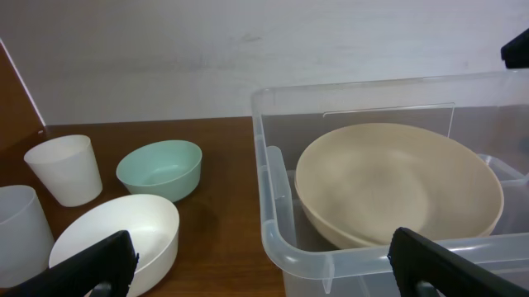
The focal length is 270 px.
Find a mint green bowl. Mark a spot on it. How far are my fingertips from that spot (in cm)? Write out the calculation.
Where the fingertips would meet: at (263, 244), depth ≈ 9.5 cm
Mint green bowl: at (159, 170), depth ≈ 43.2 cm
Forward = object depth - fingertip depth = 43.2 - 9.5 = 33.7 cm
Right of the fingertips ≈ -17.1 cm
Down from the fingertips ≈ 0.0 cm
Distance = √(forward² + right² + down²) = √(33.7² + (-17.1)² + 0.0²) = 37.8 cm
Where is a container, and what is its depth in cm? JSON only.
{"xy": [471, 107], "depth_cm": 38.2}
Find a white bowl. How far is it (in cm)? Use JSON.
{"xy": [140, 214], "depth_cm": 31.5}
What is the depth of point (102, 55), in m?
0.573
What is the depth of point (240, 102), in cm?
61.9
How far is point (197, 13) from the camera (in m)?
0.531
